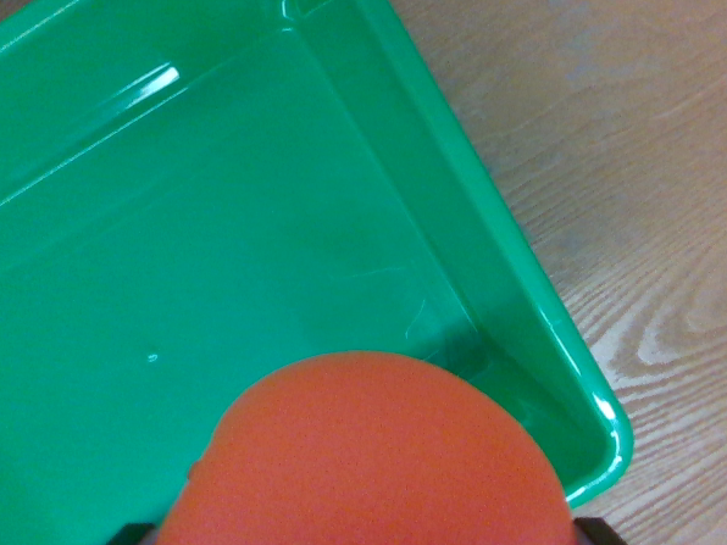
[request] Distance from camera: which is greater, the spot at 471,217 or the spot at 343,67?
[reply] The spot at 343,67.
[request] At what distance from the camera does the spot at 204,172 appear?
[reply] 421 mm.
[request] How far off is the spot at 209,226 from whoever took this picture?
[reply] 425 mm.
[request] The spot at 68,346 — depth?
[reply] 433 mm.
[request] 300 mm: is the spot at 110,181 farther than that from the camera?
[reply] Yes.
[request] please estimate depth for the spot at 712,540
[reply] 466 mm.
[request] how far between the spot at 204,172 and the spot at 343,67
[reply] 102 mm.
